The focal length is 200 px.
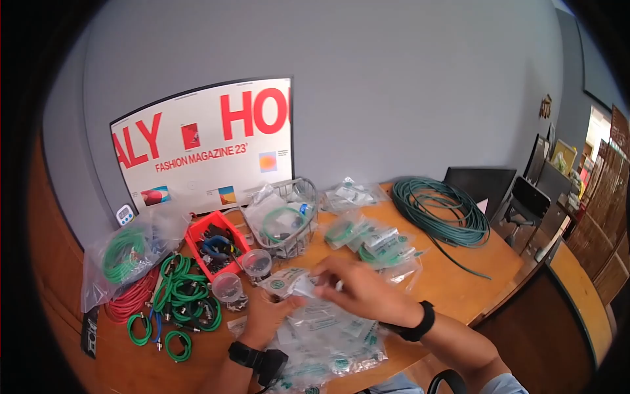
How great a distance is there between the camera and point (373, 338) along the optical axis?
0.321 m

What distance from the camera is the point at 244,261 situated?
1.338 ft

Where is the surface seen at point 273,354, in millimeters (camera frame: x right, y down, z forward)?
(-101, 237, 260)

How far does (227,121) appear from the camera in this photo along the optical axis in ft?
1.465

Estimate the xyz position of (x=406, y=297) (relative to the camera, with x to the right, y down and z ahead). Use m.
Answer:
(0.108, 0.131, 0.271)

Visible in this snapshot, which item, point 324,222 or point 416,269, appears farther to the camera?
point 324,222

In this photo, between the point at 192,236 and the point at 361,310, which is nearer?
the point at 361,310

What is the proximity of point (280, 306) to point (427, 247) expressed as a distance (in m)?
0.426

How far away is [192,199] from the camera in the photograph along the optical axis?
51.1 cm

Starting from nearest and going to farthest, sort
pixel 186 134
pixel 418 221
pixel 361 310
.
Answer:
1. pixel 361 310
2. pixel 186 134
3. pixel 418 221

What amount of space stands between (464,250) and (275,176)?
645mm

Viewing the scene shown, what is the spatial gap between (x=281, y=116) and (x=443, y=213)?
0.645 metres

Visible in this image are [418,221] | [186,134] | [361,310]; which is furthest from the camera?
[418,221]

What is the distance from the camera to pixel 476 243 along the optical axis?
564 millimetres

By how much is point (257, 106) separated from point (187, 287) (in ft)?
1.542

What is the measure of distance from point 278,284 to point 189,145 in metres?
0.443

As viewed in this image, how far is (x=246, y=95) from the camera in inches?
16.80

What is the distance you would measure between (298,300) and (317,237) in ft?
0.844

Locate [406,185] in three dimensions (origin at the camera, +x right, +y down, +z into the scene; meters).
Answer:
(0.282, -0.096, 0.763)

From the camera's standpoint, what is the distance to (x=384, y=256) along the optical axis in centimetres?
42.6

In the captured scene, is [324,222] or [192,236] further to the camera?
[324,222]

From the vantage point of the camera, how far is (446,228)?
22.98 inches

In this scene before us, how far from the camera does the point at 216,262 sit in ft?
1.274
